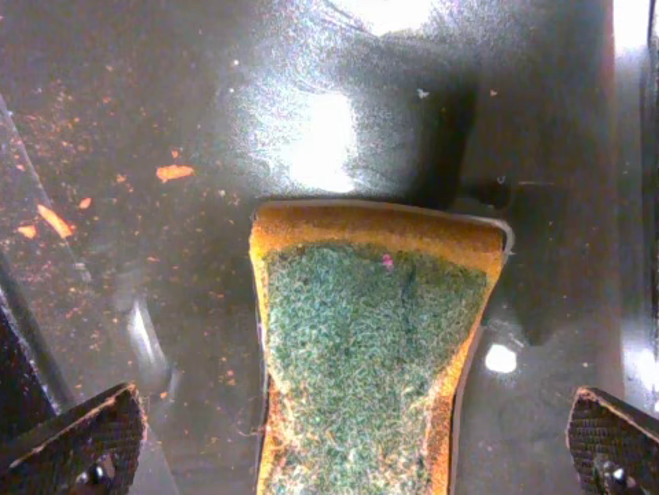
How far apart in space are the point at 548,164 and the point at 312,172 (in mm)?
55

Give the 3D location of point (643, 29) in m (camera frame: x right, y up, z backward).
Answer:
(0.065, 0.045, -0.087)

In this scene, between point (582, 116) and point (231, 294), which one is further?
point (231, 294)

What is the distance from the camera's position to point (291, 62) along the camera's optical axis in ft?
0.330

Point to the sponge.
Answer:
(365,344)

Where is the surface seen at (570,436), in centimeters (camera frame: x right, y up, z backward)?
(5.2, -4.1, -9.4)

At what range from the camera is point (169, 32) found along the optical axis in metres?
0.102

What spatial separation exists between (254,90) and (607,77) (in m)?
0.078

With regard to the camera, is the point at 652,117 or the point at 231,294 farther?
the point at 231,294

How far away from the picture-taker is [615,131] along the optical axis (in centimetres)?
9.5

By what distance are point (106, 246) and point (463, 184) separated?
3.72 inches

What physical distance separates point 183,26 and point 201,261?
57 millimetres

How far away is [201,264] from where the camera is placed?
12.1 cm

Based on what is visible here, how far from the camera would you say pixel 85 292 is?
12.8 centimetres

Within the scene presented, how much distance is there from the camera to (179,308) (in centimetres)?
12.6

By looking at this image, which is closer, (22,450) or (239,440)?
(22,450)

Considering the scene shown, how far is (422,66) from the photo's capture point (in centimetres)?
9.7

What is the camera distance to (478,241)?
97 millimetres
